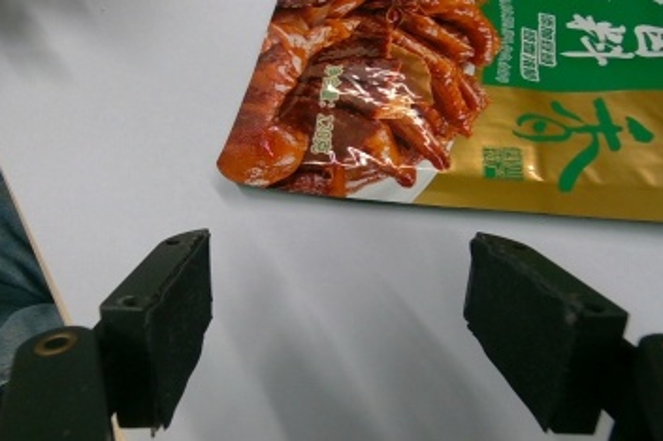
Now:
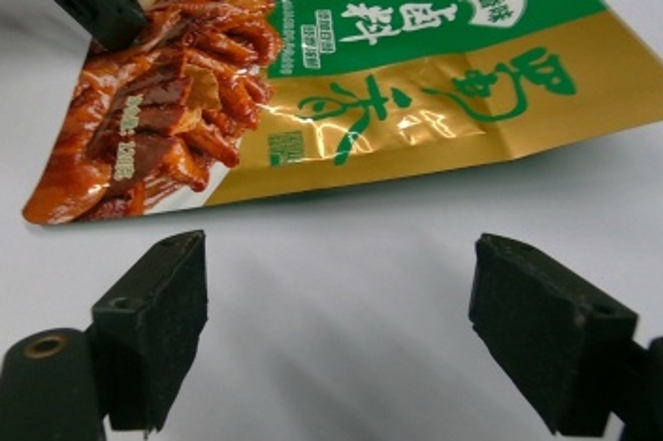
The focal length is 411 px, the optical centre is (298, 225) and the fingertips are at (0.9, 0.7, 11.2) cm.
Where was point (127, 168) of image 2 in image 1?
[324, 143]
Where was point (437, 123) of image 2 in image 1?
out of view
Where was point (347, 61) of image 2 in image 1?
[570, 79]
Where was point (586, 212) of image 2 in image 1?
out of view
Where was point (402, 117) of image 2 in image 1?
[640, 153]
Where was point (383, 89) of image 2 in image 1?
[615, 117]
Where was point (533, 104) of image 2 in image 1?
out of view
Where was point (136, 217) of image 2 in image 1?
[338, 199]
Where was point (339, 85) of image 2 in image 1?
[562, 105]
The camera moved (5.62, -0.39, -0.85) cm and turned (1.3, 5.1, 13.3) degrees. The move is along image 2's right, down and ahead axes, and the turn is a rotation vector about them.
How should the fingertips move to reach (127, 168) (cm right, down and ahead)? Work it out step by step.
Same point in image 1: (324, 143)
Lens distortion: small
With the camera's turn undone = (324, 143) rotated by (-1.3, -5.1, -13.3) degrees = (269, 153)
Shift in x = 269 - 127 = 142 px
Pixels from centre = 269 - 298 = -29 px
Depth = (focal length * move right - pixels from centre * move ahead) / shift = (411 * 5.62 - (-29) * (-0.85)) / 142 = (2309.82 - 24.65) / 142 = 2285.17 / 142 = 16.1 cm
Right of the camera = (x - centre x) * depth / focal length = (127 - 298) * 16.1 / 411 = -6.7 cm
Down from the camera = (y - centre y) * depth / focal length = (168 - 225) * 16.1 / 411 = -2.2 cm
Offset = (right, down, depth) - fingertips = (-6.7, -2.2, 16.1) - (0.9, 0.7, 11.2) = (-7.6, -2.9, 4.9) cm
Would the fingertips close on that exact spot? no
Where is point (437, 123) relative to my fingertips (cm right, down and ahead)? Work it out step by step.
Same point in image 1: out of view, so can't triangulate
Depth by eye ≈ 15.6 cm
Right of the camera = (x - centre x) * depth / focal length = (437 - 298) * 15.6 / 411 = 5.3 cm
Down from the camera = (y - centre y) * depth / focal length = (123 - 225) * 15.6 / 411 = -3.9 cm
Offset = (right, down, depth) - fingertips = (5.3, -3.9, 15.6) - (0.9, 0.7, 11.2) = (4.4, -4.6, 4.4) cm
Would the fingertips close on that exact spot? no
